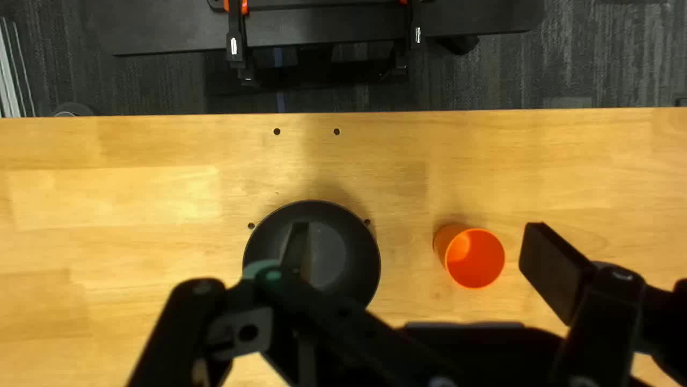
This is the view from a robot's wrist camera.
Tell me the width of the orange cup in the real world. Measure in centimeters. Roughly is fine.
10 cm.
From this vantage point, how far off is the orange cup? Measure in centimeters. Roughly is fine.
55 cm.
